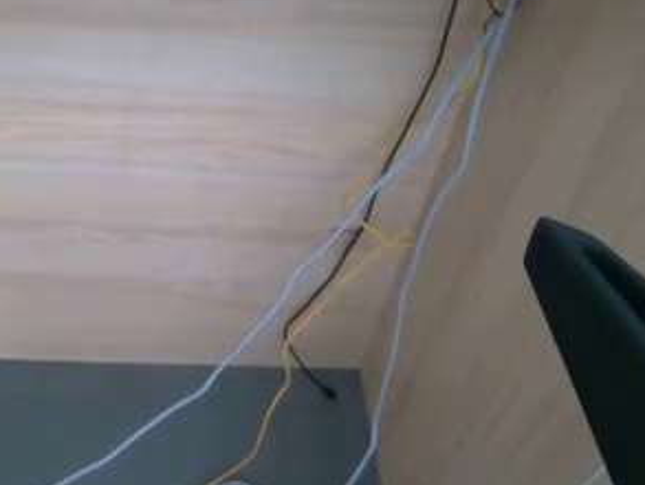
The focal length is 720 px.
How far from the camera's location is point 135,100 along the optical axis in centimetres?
85.9

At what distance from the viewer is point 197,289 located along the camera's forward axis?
1106 millimetres

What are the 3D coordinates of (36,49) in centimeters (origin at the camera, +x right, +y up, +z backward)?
(-32.3, 21.8, -79.2)

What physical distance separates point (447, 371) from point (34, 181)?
585 millimetres

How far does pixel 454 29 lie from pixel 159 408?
709 mm

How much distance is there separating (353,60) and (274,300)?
0.425 m

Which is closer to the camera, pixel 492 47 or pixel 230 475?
pixel 492 47

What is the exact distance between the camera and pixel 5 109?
836mm

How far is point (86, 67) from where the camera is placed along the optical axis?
0.818 metres

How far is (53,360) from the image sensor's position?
1.164 metres

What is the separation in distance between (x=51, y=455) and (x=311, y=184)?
1.866ft

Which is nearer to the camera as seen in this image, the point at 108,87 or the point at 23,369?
the point at 108,87

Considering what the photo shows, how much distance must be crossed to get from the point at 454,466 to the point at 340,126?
1.444 ft

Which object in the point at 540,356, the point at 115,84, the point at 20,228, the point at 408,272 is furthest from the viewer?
the point at 408,272

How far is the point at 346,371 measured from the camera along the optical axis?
4.142ft

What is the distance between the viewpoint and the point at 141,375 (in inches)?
46.07

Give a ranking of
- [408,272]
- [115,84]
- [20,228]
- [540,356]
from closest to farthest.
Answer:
[540,356]
[115,84]
[20,228]
[408,272]

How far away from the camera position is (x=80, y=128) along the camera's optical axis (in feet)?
2.864

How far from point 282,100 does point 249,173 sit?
11.6 cm

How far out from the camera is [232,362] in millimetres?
1228

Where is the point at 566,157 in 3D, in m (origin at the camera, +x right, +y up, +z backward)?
(0.223, 0.077, -0.730)

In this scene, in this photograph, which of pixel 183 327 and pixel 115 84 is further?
pixel 183 327

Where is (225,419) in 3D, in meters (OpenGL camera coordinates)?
(-0.157, -0.288, -1.154)
